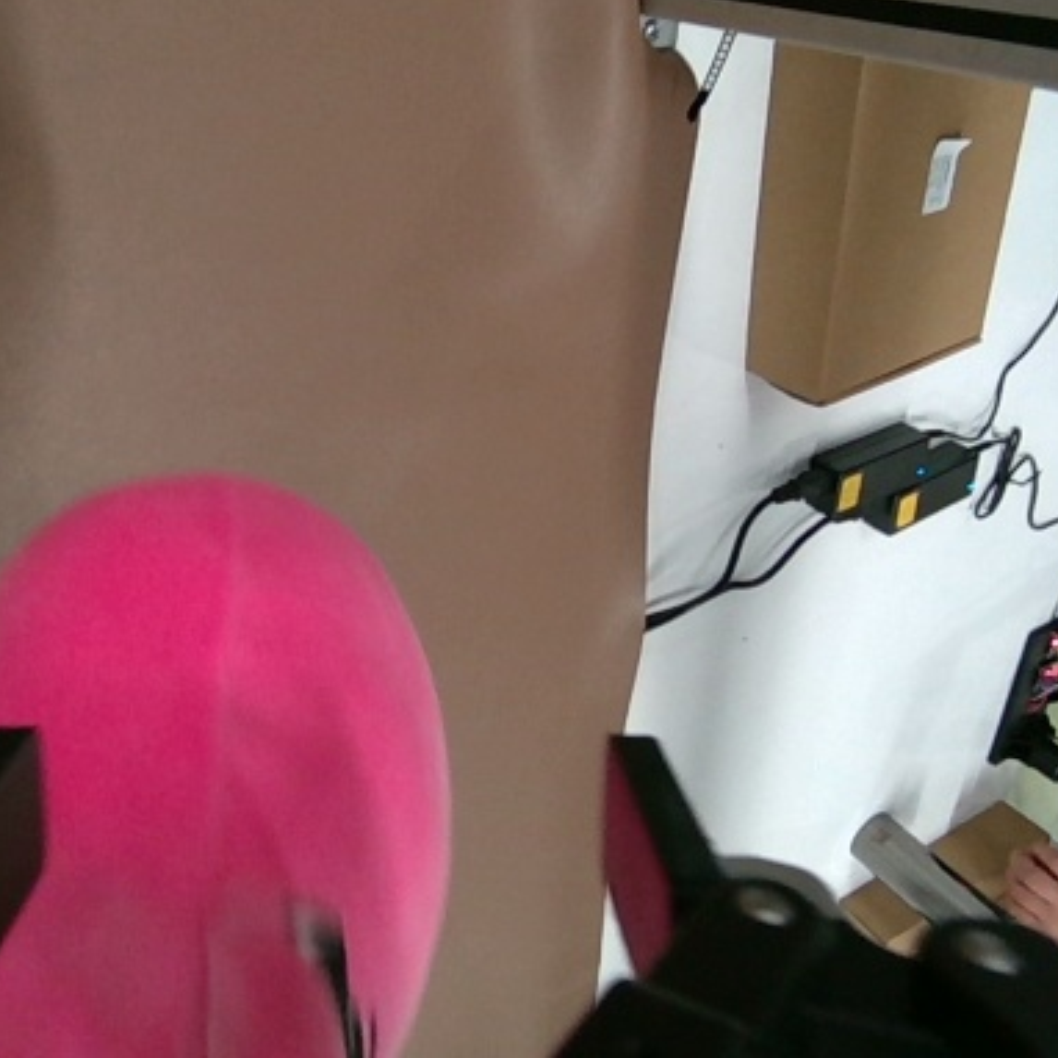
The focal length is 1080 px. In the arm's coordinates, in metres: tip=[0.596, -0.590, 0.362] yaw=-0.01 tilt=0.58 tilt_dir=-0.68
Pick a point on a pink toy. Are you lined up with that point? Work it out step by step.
Pink toy: pixel (209, 655)
Spot straight below the gripper: (251, 688)
Offset right in the image ≈ -0.005 m
Offset up in the image ≈ 0.004 m
Image right, in the arm's axes = (cos(yaw), sin(yaw)) = (cos(-0.01), sin(-0.01)) = (1.000, -0.010)
Image up, in the arm's axes = (-sin(yaw), cos(yaw)) = (0.010, 1.000)
Move = offset right * image right + offset up * image up = -0.005 * (1.000, -0.010) + 0.004 * (0.010, 1.000) = (-0.005, 0.004) m
Goal = tip + move = (0.596, -0.590) + (-0.005, 0.004) = (0.591, -0.586) m
Length of the move = sqrt((-0.005)^2 + 0.004^2) = 0.006 m
Lined up (within 0.02 m)? 0.006 < 0.02, so yes
